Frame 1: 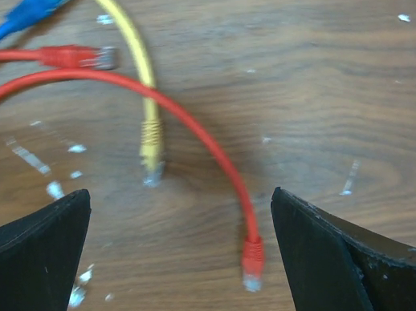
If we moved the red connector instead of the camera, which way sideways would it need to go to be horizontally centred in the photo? right
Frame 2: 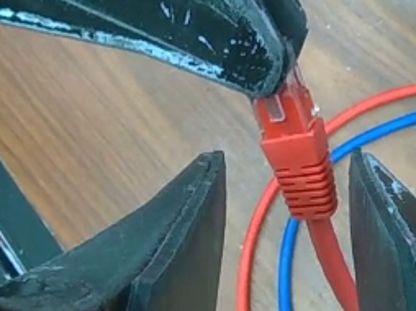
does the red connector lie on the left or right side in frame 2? right
